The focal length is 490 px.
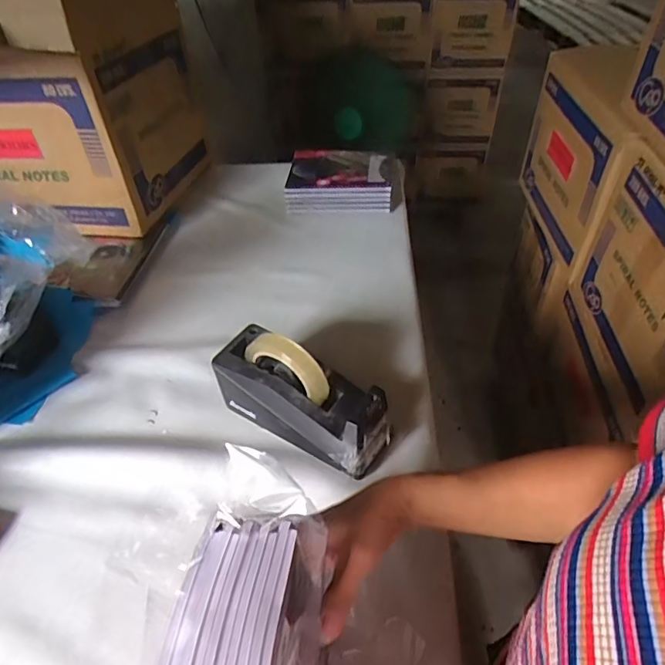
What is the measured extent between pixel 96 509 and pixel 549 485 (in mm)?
460

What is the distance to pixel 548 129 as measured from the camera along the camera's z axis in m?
1.032

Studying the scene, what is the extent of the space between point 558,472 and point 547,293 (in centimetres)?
75.3

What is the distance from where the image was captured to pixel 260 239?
34.76 inches

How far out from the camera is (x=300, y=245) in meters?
0.854

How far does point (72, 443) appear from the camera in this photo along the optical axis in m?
0.598

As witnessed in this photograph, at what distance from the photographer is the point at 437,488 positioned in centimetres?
38.0

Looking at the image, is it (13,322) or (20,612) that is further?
(13,322)

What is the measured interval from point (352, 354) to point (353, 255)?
210mm

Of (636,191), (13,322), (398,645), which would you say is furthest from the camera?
(636,191)

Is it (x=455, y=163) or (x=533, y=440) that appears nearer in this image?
(x=533, y=440)

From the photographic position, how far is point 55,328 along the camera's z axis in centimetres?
70.8

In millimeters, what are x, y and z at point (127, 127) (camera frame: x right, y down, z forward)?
(-334, -334, 805)

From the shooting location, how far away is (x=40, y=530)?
527mm

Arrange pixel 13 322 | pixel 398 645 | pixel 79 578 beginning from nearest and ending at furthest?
pixel 398 645 → pixel 79 578 → pixel 13 322

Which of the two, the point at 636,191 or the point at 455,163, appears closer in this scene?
the point at 636,191

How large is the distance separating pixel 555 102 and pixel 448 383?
2.873 ft

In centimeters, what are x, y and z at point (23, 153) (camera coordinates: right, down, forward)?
(-50.0, -29.1, 79.8)

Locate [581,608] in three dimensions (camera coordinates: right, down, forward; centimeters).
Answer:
(11.4, 12.6, 22.5)

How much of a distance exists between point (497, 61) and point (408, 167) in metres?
0.548

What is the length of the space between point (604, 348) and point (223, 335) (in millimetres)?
604

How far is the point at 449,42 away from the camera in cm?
184.8

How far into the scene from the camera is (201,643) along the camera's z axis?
26.8 centimetres
